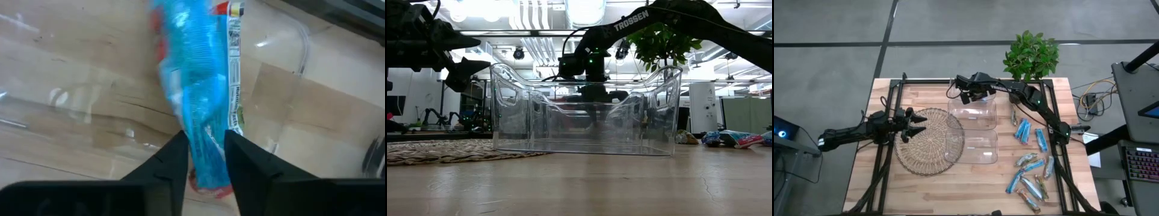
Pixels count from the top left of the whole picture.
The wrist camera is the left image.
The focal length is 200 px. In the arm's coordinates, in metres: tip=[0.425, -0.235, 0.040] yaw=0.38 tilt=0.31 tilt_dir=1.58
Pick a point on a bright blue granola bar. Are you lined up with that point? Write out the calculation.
Bright blue granola bar: at (198, 78)
Where the gripper would land: (211, 141)
Offset right in the picture ≈ -0.008 m
Offset up in the picture ≈ 0.034 m
Picture right, in the arm's axes = (cos(yaw), sin(yaw)) = (cos(0.38), sin(0.38)) = (0.929, 0.371)
Picture up, in the arm's axes = (-sin(yaw), cos(yaw)) = (-0.371, 0.929)
Move = offset right × picture right + offset up × picture up = -0.008 × (0.929, 0.371) + 0.034 × (-0.371, 0.929) = (-0.020, 0.029) m
Goal = tip + move = (0.425, -0.235) + (-0.020, 0.029) = (0.405, -0.206) m
Length of the move = √((-0.020)² + 0.029²) = 0.035 m
Lined up (within 0.02 m)? 0.035 ≥ 0.02, so no
